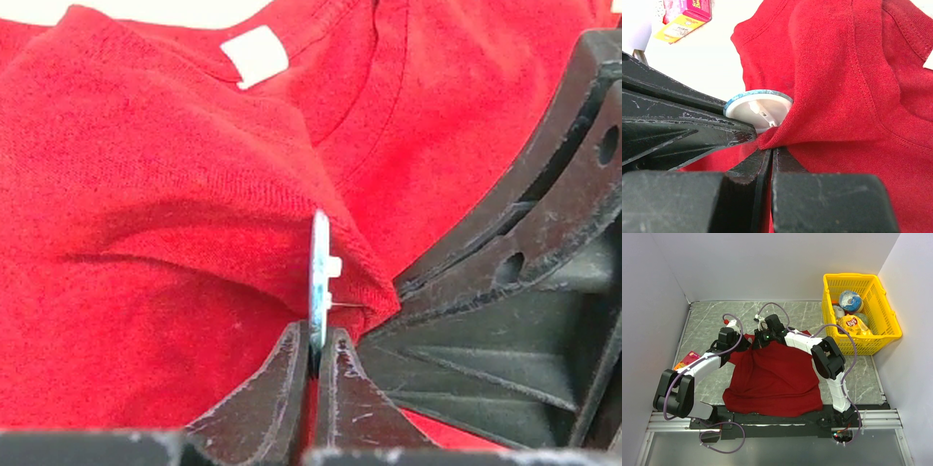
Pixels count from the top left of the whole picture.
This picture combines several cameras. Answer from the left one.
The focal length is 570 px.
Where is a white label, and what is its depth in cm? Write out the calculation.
Pixel: (257, 56)
Edge pixels: (245, 33), (267, 77)
Size in pixels = √((267 − 245)² + (77 − 33)²) = 49 px
Physical size ≈ 2.2 cm
Distance from the camera = focal length × physical size / size in pixels = 570 × 2.2 / 49 = 25.6 cm
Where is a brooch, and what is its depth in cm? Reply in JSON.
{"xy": [320, 266], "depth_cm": 13.1}
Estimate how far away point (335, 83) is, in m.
0.272
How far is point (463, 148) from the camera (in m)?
0.304
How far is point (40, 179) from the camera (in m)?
0.170
